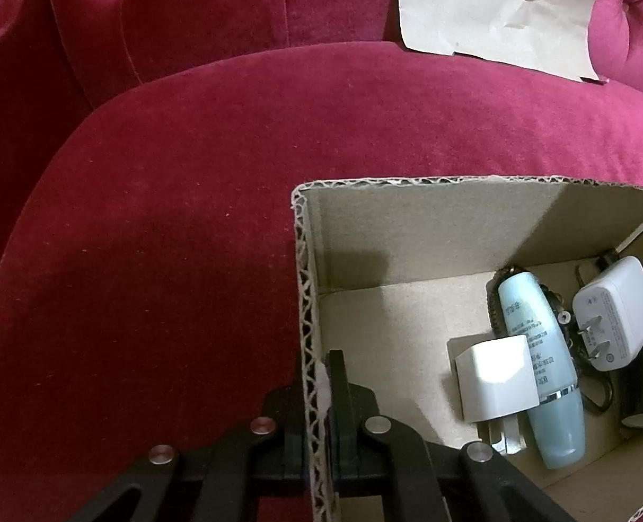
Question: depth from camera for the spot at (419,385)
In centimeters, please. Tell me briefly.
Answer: The camera is separated from the spot at (419,385) by 12.2 cm.

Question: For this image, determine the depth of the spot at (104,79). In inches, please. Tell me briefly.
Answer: Looking through the camera, the spot at (104,79) is about 11.6 in away.

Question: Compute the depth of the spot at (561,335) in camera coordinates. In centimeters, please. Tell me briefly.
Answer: The spot at (561,335) sits 10.6 cm from the camera.

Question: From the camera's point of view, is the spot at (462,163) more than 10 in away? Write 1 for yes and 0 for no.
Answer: 0

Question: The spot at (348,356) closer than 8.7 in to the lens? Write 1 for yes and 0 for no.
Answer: 1

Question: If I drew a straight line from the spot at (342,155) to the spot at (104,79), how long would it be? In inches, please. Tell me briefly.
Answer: The Euclidean distance from the spot at (342,155) to the spot at (104,79) measures 13.6 in.

